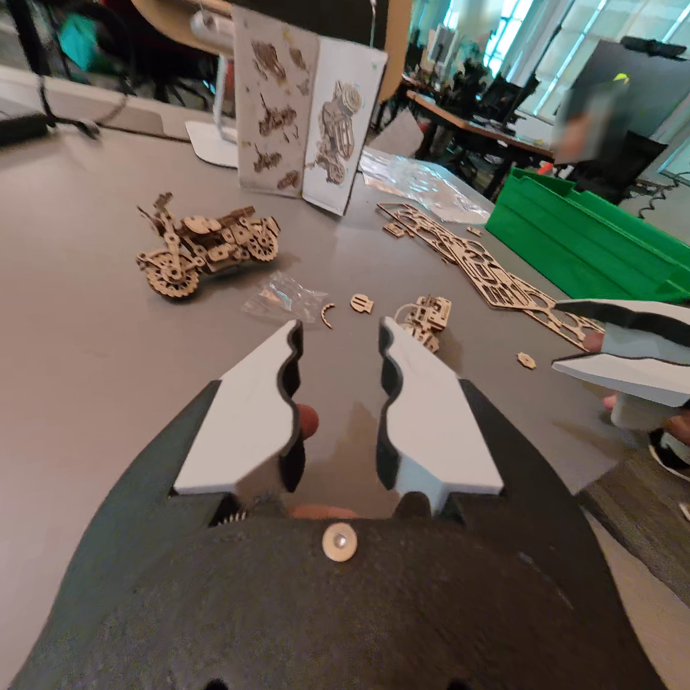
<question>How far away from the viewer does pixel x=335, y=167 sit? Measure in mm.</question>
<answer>368 millimetres.</answer>
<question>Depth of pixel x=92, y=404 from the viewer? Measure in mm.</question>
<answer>162 millimetres.</answer>
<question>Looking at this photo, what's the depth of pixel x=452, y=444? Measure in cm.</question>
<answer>7.2 centimetres.</answer>
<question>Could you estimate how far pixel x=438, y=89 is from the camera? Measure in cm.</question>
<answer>352.9 centimetres.</answer>
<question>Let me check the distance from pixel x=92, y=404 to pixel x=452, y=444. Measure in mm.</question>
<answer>190 millimetres.</answer>
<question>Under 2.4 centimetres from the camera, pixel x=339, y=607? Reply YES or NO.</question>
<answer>NO.</answer>
